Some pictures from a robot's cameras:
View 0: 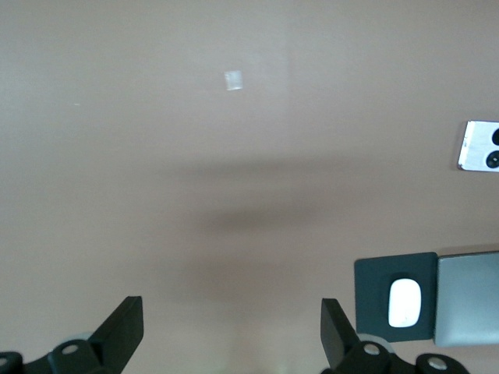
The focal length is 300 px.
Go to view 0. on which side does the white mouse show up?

right

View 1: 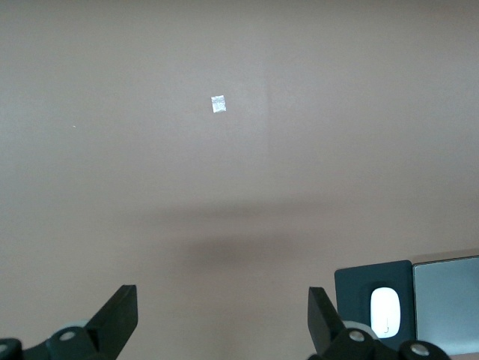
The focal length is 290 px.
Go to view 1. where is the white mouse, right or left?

right

